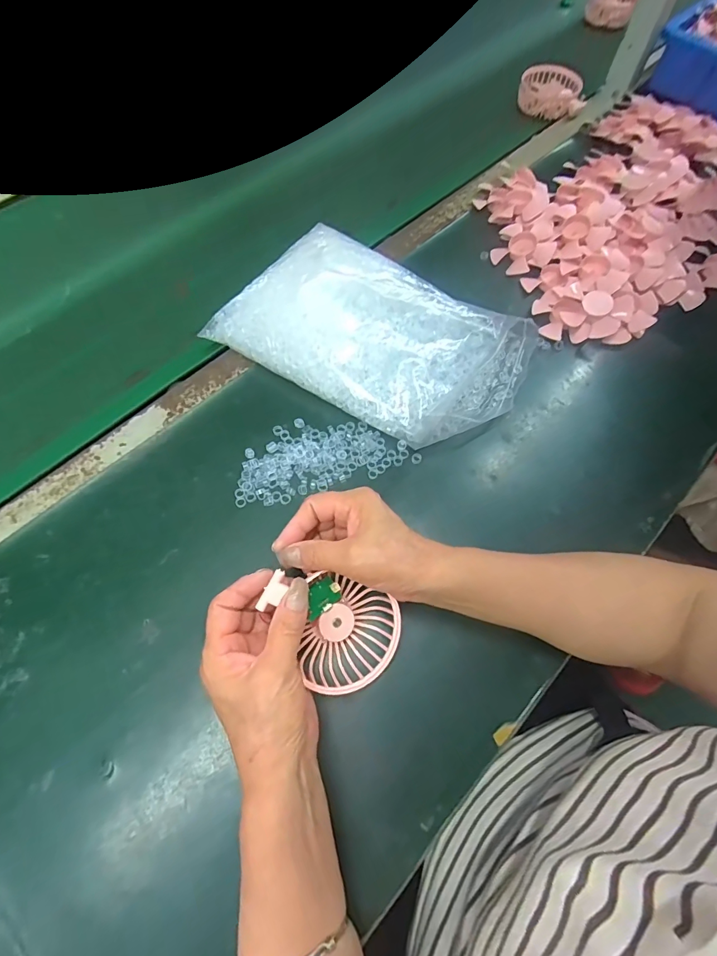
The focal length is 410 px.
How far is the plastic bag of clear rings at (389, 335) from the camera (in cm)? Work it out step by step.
Opposite edges: (251, 283), (512, 406)
Actual size ≈ 29.2 cm
Size in pixels = √((512 − 251)² + (406 − 283)²) = 289 px
Distance from the camera = focal length × actual size ÷ size in pixels = 410 × 29.2 ÷ 289 = 41.4 cm
